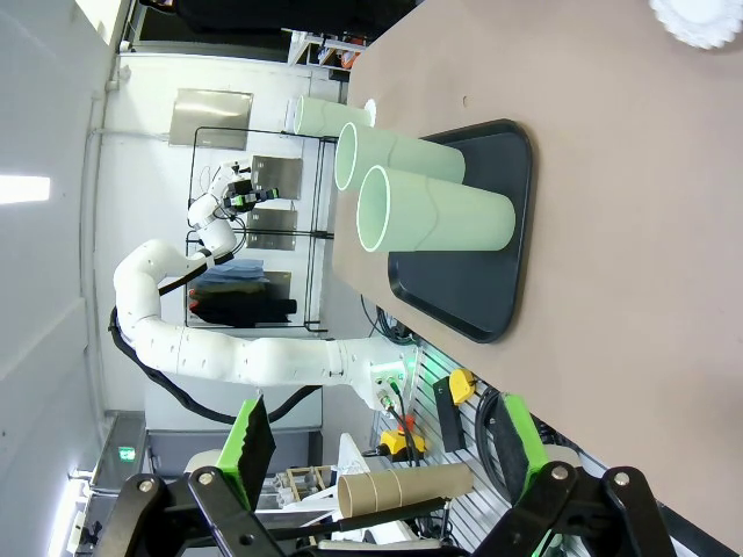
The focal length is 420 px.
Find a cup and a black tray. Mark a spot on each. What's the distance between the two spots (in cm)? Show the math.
Cup: pixel (409, 211), depth ≈ 38.5 cm
Black tray: pixel (466, 289), depth ≈ 53.6 cm
Offset in the image plane ≈ 11.2 cm
Depth offset = 53.6 - 38.5 = 15.1 cm
Distance = √(offset in the image plane² + depth offset²) = √(11.2² + 15.1²) = 18.8 cm
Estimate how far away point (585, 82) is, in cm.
33.6
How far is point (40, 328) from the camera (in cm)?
254.4
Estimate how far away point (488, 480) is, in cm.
69.8
